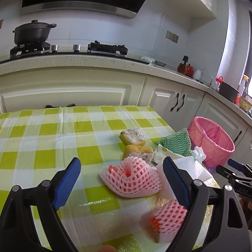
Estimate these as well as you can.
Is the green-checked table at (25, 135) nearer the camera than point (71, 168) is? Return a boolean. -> False
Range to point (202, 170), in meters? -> 0.241
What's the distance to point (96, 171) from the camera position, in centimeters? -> 24.7
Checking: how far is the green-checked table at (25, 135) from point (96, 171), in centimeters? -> 24.0
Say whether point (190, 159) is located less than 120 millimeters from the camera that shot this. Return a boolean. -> False
